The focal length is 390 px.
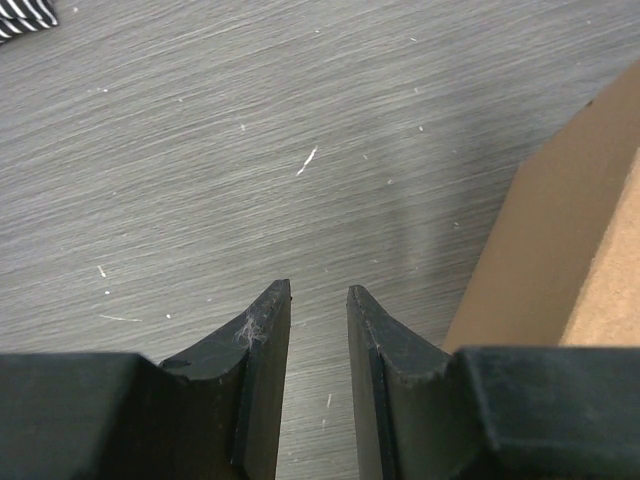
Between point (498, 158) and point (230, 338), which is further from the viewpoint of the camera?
point (498, 158)

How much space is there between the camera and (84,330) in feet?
1.031

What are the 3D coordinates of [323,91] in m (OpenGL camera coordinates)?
(0.002, 0.109, -0.283)

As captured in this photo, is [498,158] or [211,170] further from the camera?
[211,170]

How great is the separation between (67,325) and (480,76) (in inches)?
14.49

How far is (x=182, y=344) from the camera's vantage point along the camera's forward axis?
11.85 inches

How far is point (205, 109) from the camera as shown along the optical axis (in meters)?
0.297

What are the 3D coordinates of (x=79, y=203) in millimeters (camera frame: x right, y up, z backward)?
(-195, 31, -314)

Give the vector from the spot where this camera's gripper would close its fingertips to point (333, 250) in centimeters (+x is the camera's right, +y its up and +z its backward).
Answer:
(1.1, 1.1, -13.3)

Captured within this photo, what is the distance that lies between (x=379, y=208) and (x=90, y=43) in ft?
0.875

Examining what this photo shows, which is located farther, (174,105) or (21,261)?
(21,261)

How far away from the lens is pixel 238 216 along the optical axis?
11.55 inches

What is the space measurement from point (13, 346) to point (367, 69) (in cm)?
36.2

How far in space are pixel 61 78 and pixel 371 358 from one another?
1.181ft

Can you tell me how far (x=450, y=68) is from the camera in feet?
0.882

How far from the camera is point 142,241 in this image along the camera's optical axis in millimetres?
306

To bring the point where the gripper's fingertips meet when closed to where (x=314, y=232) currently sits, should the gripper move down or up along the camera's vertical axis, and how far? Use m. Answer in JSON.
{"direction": "up", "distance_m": 0.024}

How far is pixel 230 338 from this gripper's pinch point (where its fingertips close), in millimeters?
62

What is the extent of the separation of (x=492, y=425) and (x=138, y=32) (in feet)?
1.192

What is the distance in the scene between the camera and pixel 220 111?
29.5 cm

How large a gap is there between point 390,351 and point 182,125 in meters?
0.273

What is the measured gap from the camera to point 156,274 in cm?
30.4

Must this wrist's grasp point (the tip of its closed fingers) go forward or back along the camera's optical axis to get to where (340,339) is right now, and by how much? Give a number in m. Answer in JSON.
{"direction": "forward", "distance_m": 0.132}

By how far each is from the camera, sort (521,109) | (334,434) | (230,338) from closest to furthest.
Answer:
(230,338), (521,109), (334,434)

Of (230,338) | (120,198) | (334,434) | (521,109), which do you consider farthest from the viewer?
(120,198)

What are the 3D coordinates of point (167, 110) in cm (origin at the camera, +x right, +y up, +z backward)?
(-11.9, 10.2, -30.2)

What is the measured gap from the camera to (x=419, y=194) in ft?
0.895
